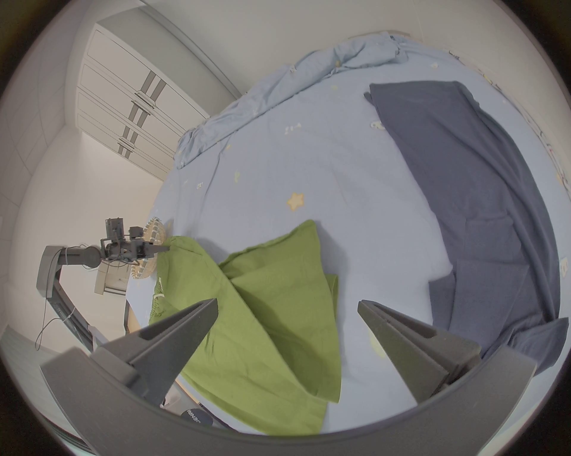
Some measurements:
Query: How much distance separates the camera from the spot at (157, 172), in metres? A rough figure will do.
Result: Approximately 1.70 m.
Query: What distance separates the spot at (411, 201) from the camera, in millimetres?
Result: Roughly 171 mm.
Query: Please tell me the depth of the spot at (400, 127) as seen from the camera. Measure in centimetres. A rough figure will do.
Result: Roughly 20 cm.
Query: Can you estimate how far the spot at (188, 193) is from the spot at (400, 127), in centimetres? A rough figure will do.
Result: Just about 72 cm.
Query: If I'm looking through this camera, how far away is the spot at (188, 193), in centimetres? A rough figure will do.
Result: Roughly 58 cm from the viewpoint.
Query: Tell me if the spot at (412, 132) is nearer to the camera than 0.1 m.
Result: No
